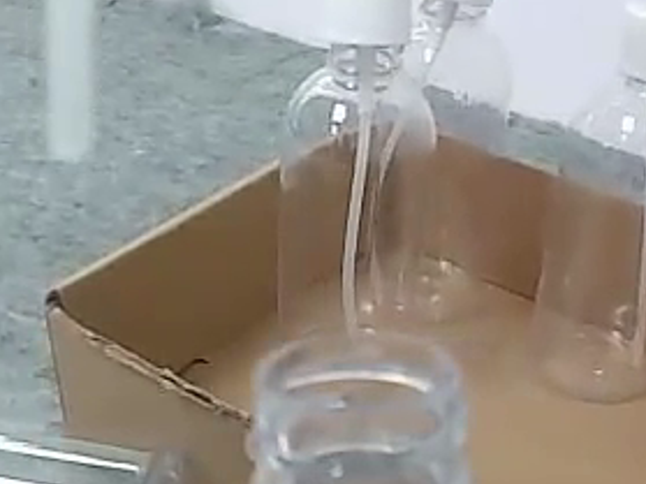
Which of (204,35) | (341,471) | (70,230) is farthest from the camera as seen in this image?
(204,35)

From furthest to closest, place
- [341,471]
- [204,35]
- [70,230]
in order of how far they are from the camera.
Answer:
[204,35], [70,230], [341,471]

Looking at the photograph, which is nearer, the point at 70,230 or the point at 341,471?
the point at 341,471

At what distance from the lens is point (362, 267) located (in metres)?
0.348

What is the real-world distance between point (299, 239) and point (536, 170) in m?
0.099

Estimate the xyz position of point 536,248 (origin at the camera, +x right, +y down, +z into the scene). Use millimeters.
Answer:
(82, 2, 397)

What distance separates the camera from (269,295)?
385mm

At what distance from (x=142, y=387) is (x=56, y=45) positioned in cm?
33.6

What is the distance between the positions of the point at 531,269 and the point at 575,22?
6.94 inches

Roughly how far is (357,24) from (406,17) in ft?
0.050

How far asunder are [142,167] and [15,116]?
2.90 inches

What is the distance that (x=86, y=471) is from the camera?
0.955 feet

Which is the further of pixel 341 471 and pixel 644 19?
pixel 644 19

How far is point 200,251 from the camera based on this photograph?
34.4 centimetres

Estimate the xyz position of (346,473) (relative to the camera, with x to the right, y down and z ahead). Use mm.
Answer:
(2, 22, 99)

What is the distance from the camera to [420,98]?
1.071 feet

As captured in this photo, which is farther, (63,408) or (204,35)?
(204,35)

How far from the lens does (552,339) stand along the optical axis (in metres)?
0.364

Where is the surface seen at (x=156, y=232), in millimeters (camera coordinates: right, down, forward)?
(-50, -2, 327)

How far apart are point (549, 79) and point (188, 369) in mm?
281

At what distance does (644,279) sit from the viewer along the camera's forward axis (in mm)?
350

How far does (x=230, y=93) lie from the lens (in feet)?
1.745

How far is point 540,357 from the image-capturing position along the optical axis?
0.365 meters
